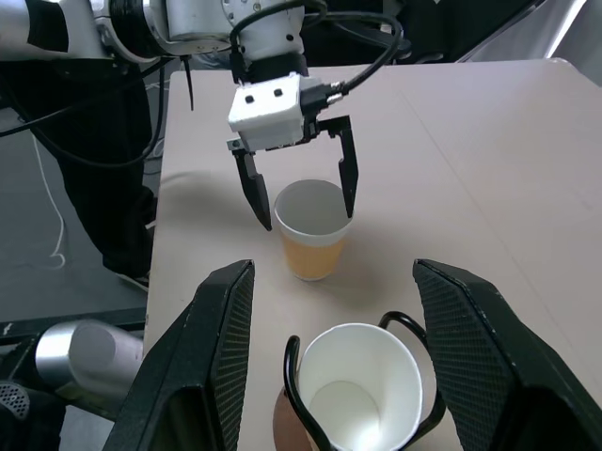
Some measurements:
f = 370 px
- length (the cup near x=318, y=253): 100 millimetres
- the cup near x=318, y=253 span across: 63 millimetres
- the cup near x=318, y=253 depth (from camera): 342 millimetres
